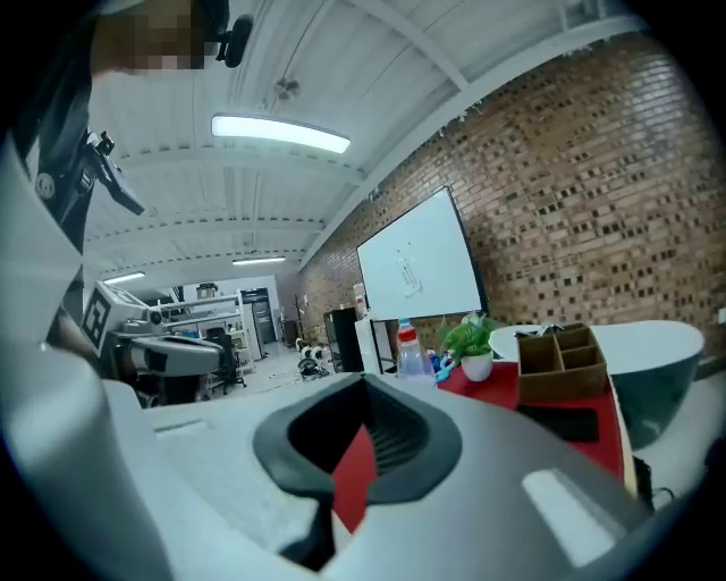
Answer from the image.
- depth check: pixel (244, 241) beyond pixel (309, 177)? Return a boolean.
- true
- What depth would a depth sensor at the camera report for pixel (243, 261)?
- 3.26 metres
- Is pixel (226, 254) less than 9 metres from the camera? Return a boolean.
- true
- how far apart pixel (226, 254) and pixel (244, 241)
- 0.88 metres
- Calculate the distance from pixel (348, 319) to pixel (243, 261).
- 2.68 metres
